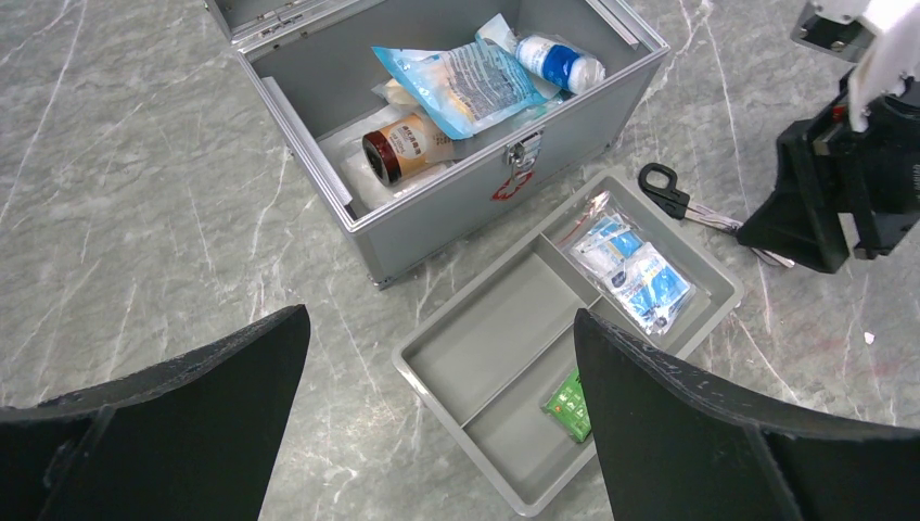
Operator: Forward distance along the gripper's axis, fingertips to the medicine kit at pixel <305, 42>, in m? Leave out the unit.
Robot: 0.251
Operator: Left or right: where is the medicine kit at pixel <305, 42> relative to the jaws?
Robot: left
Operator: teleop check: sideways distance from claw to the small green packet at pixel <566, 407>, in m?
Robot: 0.083 right
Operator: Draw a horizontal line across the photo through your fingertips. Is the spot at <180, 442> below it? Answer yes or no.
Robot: Yes.
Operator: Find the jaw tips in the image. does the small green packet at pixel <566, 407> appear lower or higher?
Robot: Lower.
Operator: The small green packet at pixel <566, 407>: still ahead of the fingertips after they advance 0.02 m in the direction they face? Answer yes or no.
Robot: Yes.
